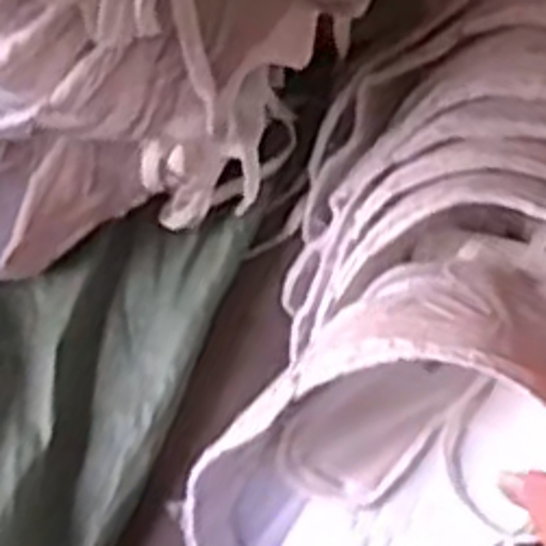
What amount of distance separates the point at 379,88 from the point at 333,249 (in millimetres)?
90

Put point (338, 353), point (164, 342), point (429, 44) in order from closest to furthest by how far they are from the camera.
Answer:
point (338, 353)
point (429, 44)
point (164, 342)

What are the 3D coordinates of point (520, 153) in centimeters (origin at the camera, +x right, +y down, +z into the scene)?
(12.4, -6.0, 61.1)

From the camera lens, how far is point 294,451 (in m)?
0.666

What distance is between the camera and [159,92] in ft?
1.765

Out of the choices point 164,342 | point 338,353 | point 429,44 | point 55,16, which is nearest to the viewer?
point 55,16

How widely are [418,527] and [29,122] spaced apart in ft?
0.980

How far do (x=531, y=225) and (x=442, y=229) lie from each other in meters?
0.054

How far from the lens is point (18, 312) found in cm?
72.8

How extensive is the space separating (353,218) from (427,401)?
4.38 inches

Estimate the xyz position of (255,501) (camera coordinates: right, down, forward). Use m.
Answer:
(-0.009, 0.123, 0.677)

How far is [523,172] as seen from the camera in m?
0.594

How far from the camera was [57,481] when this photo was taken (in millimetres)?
708

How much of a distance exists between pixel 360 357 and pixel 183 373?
16.0cm

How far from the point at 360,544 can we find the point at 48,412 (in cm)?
18.9

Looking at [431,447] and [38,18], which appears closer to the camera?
[38,18]

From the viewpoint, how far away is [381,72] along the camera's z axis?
0.656m

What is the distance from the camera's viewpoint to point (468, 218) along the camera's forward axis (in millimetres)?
681

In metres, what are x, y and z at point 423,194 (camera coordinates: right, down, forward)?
(0.075, -0.039, 0.617)

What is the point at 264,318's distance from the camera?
746 mm

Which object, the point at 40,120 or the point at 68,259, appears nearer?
the point at 40,120

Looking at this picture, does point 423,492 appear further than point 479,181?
Yes

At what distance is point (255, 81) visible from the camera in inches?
23.13
